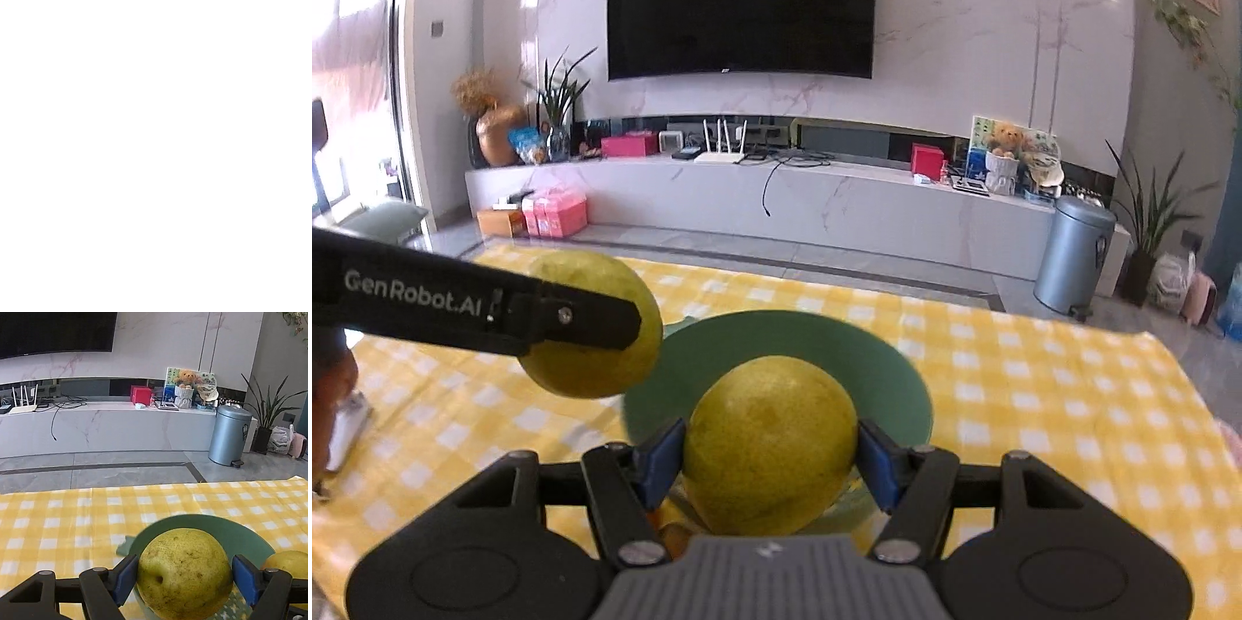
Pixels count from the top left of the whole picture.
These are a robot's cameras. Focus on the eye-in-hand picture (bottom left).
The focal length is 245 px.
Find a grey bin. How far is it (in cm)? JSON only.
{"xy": [229, 435], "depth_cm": 162.2}
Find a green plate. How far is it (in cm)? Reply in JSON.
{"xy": [239, 537], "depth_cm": 35.3}
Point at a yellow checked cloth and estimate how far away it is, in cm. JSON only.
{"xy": [22, 531], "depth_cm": 36.0}
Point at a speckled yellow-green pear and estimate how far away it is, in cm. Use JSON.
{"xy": [183, 573], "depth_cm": 11.9}
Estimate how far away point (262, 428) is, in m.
2.013
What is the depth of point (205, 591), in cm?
11.9
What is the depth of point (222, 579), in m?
0.126
